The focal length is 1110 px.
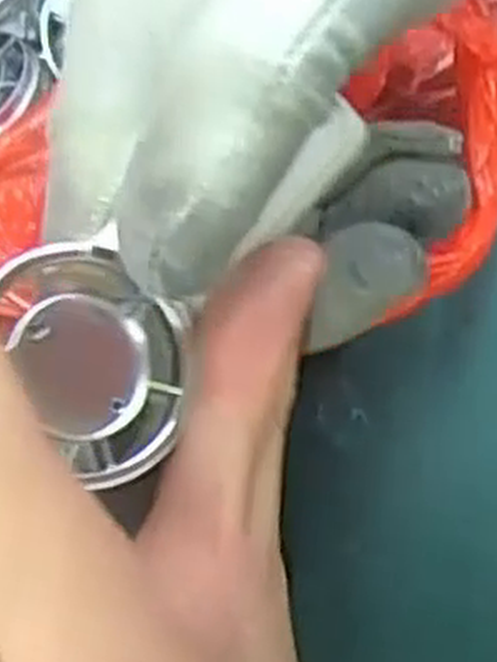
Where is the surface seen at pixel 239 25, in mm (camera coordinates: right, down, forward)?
(-1, -45, 168)

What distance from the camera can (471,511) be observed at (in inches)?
11.92

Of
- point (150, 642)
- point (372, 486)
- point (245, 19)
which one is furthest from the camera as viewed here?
point (372, 486)

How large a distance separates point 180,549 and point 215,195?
5.5 cm

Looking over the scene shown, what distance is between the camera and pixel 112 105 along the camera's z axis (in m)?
0.188

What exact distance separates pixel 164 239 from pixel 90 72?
0.134ft

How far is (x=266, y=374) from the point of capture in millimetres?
179

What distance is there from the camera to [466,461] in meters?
0.303

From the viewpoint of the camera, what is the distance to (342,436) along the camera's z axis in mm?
297

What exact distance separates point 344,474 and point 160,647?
0.160 m

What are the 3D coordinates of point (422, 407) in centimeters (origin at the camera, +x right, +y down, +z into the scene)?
(4.7, 2.1, 30.2)

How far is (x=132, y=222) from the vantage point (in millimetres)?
166

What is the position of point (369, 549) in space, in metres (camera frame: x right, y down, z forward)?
(0.032, 0.059, 0.296)

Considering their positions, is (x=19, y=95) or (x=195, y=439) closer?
(x=195, y=439)

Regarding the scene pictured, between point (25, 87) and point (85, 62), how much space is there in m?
0.105

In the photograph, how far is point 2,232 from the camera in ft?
0.872

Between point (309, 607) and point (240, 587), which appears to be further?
point (309, 607)

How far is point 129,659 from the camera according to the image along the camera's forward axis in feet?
0.450

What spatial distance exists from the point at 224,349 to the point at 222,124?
0.116 ft

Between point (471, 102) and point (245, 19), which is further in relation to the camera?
point (471, 102)

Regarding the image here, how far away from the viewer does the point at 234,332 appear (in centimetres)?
17.8

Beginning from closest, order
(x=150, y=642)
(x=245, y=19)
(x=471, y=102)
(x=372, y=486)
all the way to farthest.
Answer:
(x=150, y=642), (x=245, y=19), (x=471, y=102), (x=372, y=486)

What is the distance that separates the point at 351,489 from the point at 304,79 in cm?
15.6
